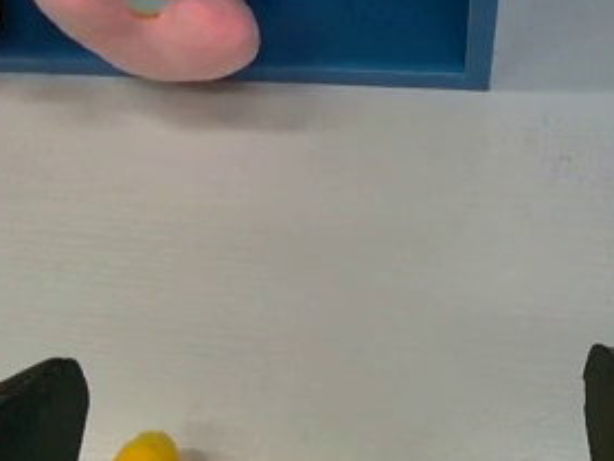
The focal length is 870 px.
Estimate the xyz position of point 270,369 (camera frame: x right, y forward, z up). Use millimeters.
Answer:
(-15, 368, -59)

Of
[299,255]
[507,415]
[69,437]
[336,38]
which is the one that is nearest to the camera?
[69,437]

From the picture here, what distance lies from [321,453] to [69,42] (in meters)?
0.239

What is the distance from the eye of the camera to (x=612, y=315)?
35.9 cm

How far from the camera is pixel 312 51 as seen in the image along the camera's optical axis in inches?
16.55

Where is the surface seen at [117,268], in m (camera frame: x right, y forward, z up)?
(-0.085, 0.397, -0.018)

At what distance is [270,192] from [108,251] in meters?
0.079

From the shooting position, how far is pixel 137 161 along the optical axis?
42.1 centimetres

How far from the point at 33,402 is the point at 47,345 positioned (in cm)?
26.8

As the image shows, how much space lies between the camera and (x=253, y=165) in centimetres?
41.2

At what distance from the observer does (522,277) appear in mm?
371

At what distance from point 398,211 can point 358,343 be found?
0.065m

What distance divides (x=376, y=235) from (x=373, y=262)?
1.3cm

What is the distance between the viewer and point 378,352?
36.5cm

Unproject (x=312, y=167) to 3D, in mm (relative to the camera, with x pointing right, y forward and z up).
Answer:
(3, 408, 29)

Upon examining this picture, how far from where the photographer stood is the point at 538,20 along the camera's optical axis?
1.403 ft

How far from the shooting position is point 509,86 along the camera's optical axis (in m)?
0.413

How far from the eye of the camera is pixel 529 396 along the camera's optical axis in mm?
349

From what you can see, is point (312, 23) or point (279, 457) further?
point (312, 23)

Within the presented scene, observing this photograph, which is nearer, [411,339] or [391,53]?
[411,339]

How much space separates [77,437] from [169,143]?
11.29 inches

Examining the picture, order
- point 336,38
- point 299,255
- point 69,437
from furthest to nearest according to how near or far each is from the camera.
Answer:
point 336,38, point 299,255, point 69,437
